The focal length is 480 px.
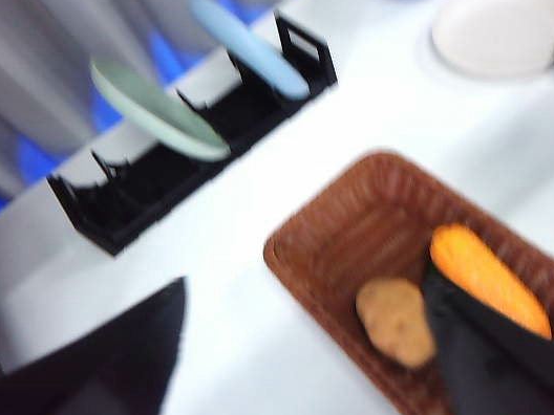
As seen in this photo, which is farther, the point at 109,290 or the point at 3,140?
the point at 3,140

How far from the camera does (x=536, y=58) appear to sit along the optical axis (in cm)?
62.4

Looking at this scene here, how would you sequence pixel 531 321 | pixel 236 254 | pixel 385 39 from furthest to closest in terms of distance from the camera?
pixel 385 39, pixel 236 254, pixel 531 321

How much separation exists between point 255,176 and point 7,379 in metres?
0.587

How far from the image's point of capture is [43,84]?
0.686 meters

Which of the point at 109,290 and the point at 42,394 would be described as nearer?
the point at 42,394

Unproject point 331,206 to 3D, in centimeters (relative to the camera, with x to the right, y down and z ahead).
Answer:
(6.3, -0.1, 55.2)

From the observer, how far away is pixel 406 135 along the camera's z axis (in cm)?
62.7

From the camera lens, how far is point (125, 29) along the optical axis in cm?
72.8

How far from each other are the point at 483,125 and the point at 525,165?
0.078m

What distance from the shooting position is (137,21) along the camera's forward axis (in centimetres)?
75.2

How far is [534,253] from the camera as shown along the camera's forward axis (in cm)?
43.7

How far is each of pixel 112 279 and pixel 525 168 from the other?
540mm

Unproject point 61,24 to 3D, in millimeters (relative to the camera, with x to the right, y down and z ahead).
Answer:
(-298, -254, 677)

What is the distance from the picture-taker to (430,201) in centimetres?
52.5

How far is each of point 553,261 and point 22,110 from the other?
70.0 cm

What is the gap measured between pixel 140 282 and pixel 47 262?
0.161m

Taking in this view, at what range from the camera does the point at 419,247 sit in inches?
20.99

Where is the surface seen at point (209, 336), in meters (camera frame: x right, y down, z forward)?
(-0.078, 0.151, 0.567)

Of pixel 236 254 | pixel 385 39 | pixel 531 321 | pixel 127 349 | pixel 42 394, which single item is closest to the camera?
pixel 42 394

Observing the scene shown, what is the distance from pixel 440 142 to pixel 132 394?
22.53 inches

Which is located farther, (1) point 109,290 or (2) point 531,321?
(1) point 109,290

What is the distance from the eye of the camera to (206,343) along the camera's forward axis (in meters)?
0.564
